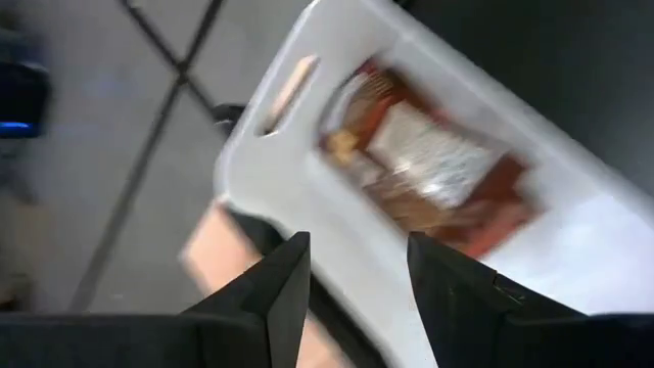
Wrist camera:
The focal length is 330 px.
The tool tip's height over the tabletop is 5 inches.
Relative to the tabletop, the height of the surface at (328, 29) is 3 inches.
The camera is 9 inches above the tabletop.
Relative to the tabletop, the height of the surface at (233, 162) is 3 inches.
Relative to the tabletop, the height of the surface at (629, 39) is 0 inches.
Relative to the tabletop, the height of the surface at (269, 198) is 2 inches.
